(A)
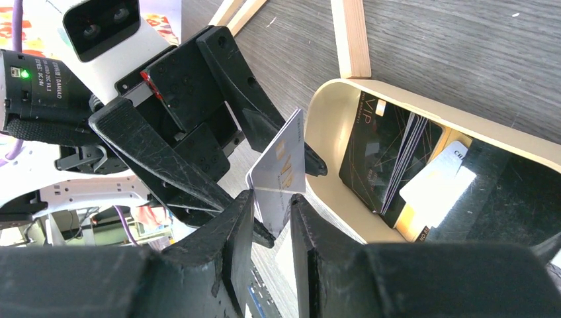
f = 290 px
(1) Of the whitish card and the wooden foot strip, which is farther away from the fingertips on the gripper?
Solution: the wooden foot strip
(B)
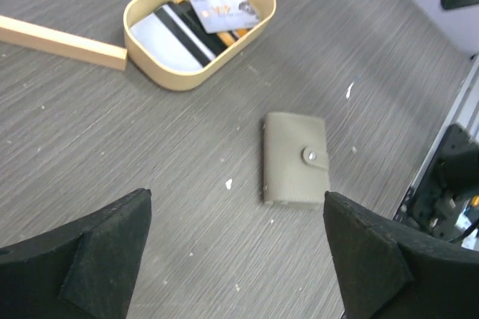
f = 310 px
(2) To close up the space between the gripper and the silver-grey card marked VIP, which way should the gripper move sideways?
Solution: left
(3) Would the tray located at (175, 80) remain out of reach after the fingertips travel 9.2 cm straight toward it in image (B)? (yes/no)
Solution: yes
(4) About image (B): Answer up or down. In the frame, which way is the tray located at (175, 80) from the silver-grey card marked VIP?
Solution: down
